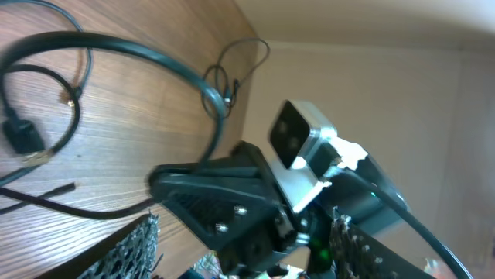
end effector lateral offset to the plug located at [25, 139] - Left: 26 cm.
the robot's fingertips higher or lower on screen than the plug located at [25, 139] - Lower.
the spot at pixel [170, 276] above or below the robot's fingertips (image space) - Below.
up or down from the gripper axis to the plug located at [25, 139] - Down.
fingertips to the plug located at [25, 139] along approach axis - 19 cm.
